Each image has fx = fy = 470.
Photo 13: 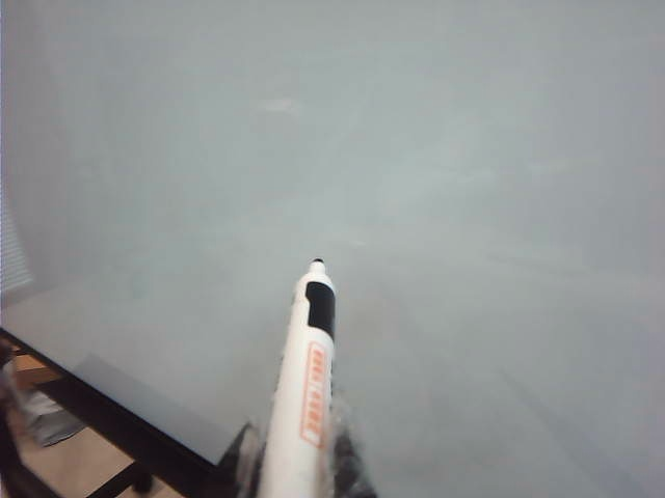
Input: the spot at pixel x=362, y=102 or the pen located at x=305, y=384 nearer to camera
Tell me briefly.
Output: The pen located at x=305, y=384 is the nearer one.
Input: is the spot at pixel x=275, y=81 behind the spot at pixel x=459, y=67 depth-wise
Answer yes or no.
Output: Yes
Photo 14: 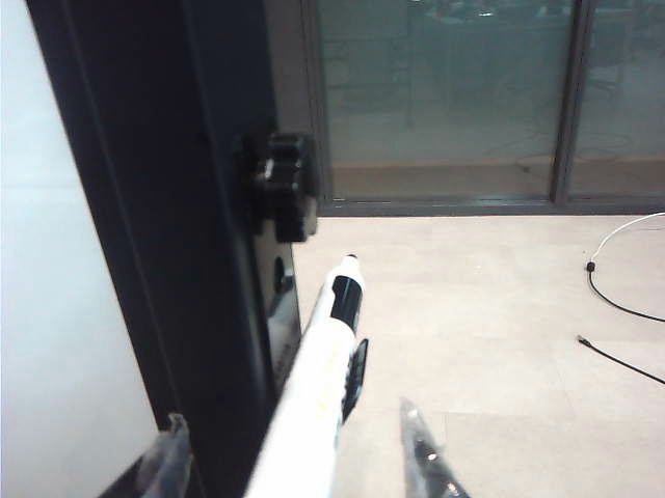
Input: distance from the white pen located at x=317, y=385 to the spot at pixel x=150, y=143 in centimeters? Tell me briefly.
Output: I'd say 6.5 cm.
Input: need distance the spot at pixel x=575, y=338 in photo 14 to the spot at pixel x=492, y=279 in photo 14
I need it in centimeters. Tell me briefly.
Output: Around 38.9 cm.
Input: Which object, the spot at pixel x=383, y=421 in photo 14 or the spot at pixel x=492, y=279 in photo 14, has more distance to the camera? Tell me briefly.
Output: The spot at pixel x=492, y=279 in photo 14 is further away.
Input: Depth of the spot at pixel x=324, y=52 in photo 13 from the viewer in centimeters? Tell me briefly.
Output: The spot at pixel x=324, y=52 in photo 13 sits about 24.8 cm away.
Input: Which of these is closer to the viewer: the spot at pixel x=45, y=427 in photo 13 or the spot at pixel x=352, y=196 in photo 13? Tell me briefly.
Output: Looks like the spot at pixel x=352, y=196 in photo 13.
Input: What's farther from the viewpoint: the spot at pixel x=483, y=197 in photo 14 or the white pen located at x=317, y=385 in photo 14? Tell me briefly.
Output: The spot at pixel x=483, y=197 in photo 14 is the farther one.
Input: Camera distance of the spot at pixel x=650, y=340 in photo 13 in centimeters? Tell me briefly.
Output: The spot at pixel x=650, y=340 in photo 13 sits about 19.2 cm away.
